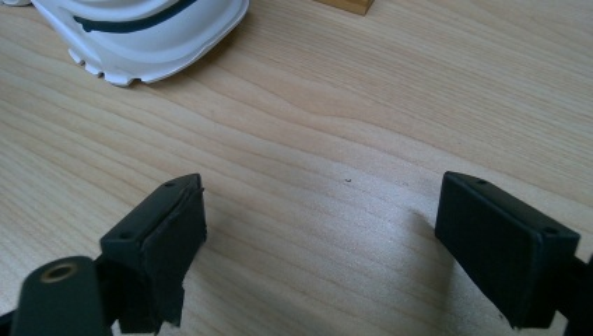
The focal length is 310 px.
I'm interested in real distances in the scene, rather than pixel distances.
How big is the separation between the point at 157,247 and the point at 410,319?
0.074m

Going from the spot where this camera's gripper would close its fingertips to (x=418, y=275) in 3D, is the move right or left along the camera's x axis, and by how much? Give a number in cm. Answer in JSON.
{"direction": "right", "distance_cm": 3.0}

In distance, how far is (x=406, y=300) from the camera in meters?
0.092

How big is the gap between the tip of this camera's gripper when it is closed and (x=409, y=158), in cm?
3.6

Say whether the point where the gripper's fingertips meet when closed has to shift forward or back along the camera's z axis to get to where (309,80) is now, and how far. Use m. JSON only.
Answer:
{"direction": "forward", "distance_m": 0.022}

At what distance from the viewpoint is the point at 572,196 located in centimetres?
10.9

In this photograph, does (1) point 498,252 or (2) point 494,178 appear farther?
(2) point 494,178

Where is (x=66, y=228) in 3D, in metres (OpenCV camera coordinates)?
(-0.078, 0.021, 0.103)

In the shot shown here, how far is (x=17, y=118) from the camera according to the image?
0.125m

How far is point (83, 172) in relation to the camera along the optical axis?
11.3cm

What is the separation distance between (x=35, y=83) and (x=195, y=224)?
117 millimetres

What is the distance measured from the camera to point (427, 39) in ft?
0.486

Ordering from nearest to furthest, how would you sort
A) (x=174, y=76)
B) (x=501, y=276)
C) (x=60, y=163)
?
(x=501, y=276)
(x=60, y=163)
(x=174, y=76)

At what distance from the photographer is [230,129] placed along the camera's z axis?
0.122 meters

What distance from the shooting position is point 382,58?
142 millimetres

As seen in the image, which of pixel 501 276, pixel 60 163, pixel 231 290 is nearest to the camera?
pixel 501 276

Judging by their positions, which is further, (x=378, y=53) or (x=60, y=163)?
(x=378, y=53)

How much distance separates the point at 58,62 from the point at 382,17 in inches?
6.26

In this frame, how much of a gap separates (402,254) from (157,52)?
116 millimetres

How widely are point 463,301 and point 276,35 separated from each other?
135 millimetres

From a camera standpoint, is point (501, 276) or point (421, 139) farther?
point (421, 139)

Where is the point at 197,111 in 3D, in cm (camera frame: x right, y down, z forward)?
(-4.1, -2.4, 12.7)

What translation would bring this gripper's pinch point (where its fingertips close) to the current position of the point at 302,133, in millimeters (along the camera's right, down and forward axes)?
(-6, -20, 9)

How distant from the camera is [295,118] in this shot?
0.410 feet

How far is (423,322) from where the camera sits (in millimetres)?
89

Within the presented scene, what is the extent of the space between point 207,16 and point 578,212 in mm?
154

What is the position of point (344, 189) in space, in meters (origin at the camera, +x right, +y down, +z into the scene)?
(0.018, 0.008, 0.110)
